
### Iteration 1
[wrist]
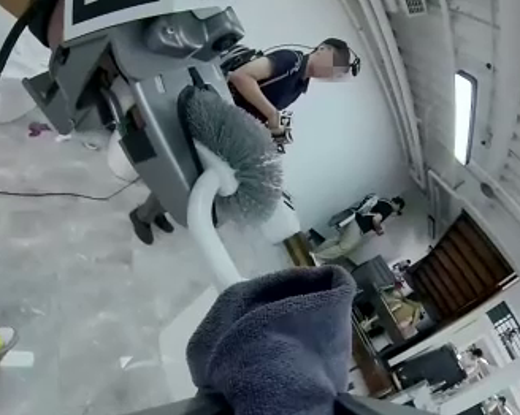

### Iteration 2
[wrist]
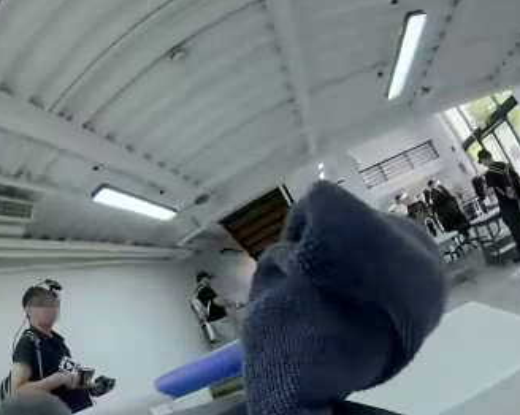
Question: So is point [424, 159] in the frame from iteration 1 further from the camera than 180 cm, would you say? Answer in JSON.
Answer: {"value": true}

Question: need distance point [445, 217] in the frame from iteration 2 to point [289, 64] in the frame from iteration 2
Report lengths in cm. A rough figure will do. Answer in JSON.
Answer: {"value_cm": 363}

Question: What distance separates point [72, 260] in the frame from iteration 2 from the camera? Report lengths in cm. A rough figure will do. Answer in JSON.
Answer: {"value_cm": 248}

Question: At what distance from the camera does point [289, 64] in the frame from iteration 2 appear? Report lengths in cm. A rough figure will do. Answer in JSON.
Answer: {"value_cm": 213}

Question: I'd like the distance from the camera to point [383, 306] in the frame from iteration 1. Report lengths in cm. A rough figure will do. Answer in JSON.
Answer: {"value_cm": 304}

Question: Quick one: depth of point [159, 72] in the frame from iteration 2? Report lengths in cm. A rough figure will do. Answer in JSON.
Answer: {"value_cm": 180}

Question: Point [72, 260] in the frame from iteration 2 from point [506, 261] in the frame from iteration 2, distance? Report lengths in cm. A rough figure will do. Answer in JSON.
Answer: {"value_cm": 575}

